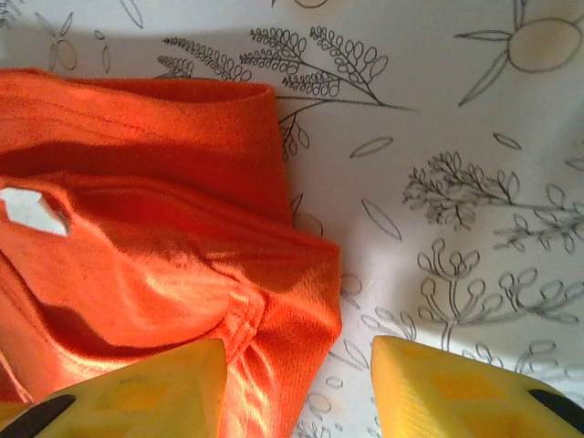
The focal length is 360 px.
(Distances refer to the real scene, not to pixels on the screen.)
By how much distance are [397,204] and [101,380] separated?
75mm

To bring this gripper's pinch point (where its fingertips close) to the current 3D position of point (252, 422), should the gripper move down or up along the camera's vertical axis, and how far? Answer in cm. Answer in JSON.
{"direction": "down", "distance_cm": 3.6}

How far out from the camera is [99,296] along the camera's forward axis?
0.134 metres

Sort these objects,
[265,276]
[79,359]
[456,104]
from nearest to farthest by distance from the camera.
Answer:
[456,104]
[265,276]
[79,359]

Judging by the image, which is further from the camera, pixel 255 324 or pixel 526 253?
pixel 255 324

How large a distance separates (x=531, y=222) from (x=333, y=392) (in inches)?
3.34

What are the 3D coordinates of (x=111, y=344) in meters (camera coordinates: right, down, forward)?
(-0.074, 0.051, 0.142)

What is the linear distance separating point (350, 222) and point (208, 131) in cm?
4.4

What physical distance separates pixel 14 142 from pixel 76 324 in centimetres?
7.6

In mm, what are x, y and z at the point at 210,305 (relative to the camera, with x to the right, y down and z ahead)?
(-26, 27, 110)

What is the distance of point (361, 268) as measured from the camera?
0.326 ft

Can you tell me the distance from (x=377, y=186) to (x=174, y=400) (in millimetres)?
63

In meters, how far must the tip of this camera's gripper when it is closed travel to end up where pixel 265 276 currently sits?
0.022

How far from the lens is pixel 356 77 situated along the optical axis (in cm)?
8.0

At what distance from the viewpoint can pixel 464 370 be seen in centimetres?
7.1

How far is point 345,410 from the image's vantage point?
0.407 ft

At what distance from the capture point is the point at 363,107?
8.2 centimetres

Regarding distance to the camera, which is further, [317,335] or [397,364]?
[317,335]

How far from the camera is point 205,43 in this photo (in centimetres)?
9.4

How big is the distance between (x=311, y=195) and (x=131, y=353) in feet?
0.321

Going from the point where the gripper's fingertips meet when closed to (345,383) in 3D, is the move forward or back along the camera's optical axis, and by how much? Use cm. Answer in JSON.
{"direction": "forward", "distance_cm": 2.6}

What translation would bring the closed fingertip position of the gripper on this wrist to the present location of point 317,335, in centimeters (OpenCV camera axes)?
(0.5, -0.3, 0.8)

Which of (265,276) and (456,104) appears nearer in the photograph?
(456,104)

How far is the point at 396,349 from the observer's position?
8.0 cm

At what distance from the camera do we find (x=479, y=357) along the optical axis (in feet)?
0.308

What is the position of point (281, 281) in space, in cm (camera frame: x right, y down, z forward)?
(-0.4, 1.7, 9.5)

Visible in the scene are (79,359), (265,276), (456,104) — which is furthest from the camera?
(79,359)
